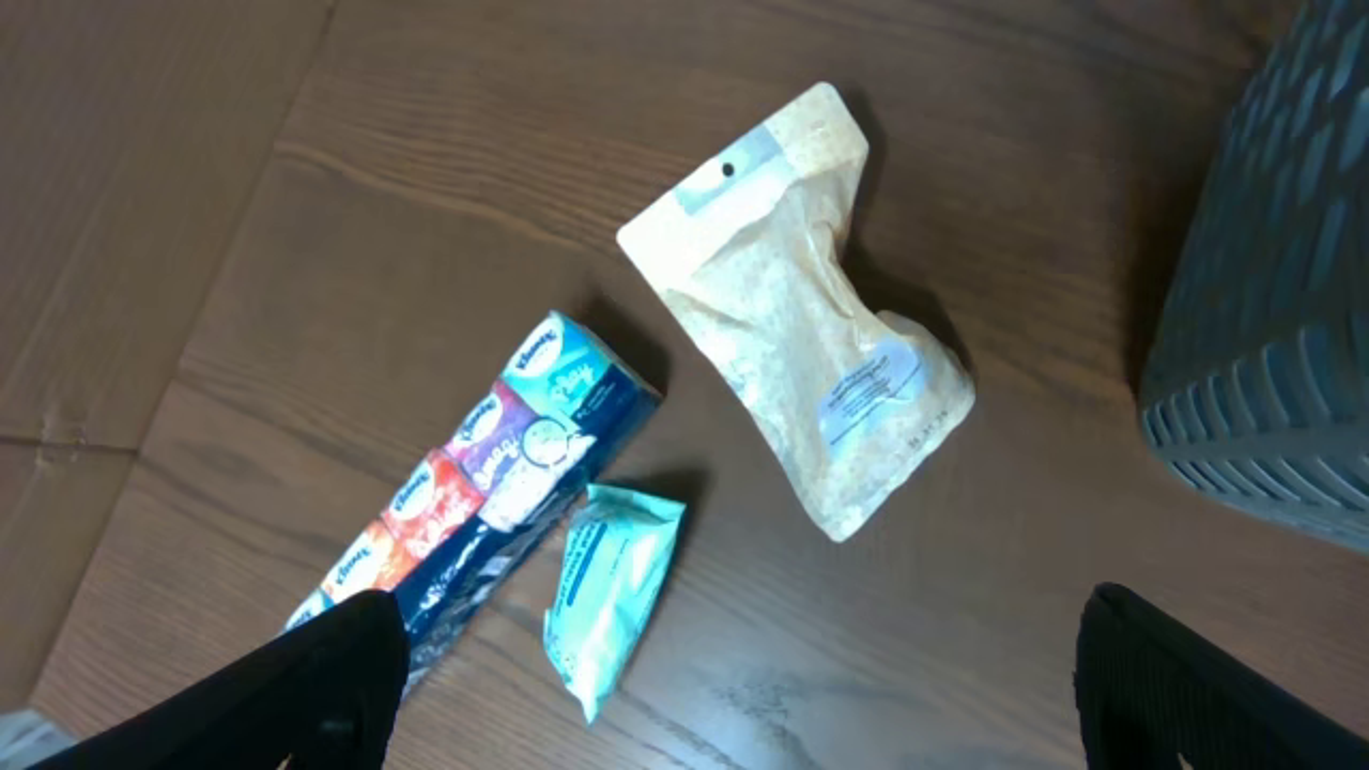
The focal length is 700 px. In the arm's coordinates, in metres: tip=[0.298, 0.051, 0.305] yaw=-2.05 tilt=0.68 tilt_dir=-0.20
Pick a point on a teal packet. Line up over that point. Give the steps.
Teal packet: at (610, 589)
Spot straight below the gripper: (806, 550)
Offset right in the picture ≈ -0.101 m
Offset up in the picture ≈ -0.021 m
Picture right, in the arm's axes = (cos(yaw), sin(yaw)) = (cos(-2.05), sin(-2.05)) = (-0.461, -0.887)
Picture up, in the arm's axes = (-sin(yaw), cos(yaw)) = (0.887, -0.461)
Move = offset right × picture right + offset up × picture up = -0.101 × (-0.461, -0.887) + (-0.021) × (0.887, -0.461) = (0.028, 0.099) m
Goal = tip + move = (0.298, 0.051) + (0.028, 0.099) = (0.326, 0.150) m
Length of the move = √(0.028² + 0.099²) = 0.103 m
Lined up before moving (within 0.02 m)? 0.103 ≥ 0.02, so no
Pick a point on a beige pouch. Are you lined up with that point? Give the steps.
Beige pouch: at (824, 351)
Spot straight below the gripper: (806, 550)
Offset right in the picture ≈ 0.014 m
Offset up in the picture ≈ 0.105 m
Picture right, in the arm's axes = (cos(yaw), sin(yaw)) = (cos(-2.05), sin(-2.05)) = (-0.461, -0.887)
Picture up, in the arm's axes = (-sin(yaw), cos(yaw)) = (0.887, -0.461)
Move = offset right × picture right + offset up × picture up = 0.014 × (-0.461, -0.887) + 0.105 × (0.887, -0.461) = (0.087, -0.061) m
Goal = tip + move = (0.298, 0.051) + (0.087, -0.061) = (0.385, -0.010) m
Length of the move = √(0.087² + (-0.061)²) = 0.106 m
Lined up (within 0.02 m)? 0.106 ≥ 0.02, so no
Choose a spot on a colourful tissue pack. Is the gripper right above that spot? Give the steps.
Colourful tissue pack: at (482, 490)
Spot straight below the gripper: (806, 550)
Offset right in the picture ≈ -0.175 m
Offset up in the picture ≈ 0.031 m
Picture right, in the arm's axes = (cos(yaw), sin(yaw)) = (cos(-2.05), sin(-2.05)) = (-0.461, -0.887)
Picture up, in the arm's axes = (-sin(yaw), cos(yaw)) = (0.887, -0.461)
Move = offset right × picture right + offset up × picture up = -0.175 × (-0.461, -0.887) + 0.031 × (0.887, -0.461) = (0.108, 0.141) m
Goal = tip + move = (0.298, 0.051) + (0.108, 0.141) = (0.406, 0.192) m
Length of the move = √(0.108² + 0.141²) = 0.178 m
Lined up (within 0.02 m)? 0.178 ≥ 0.02, so no
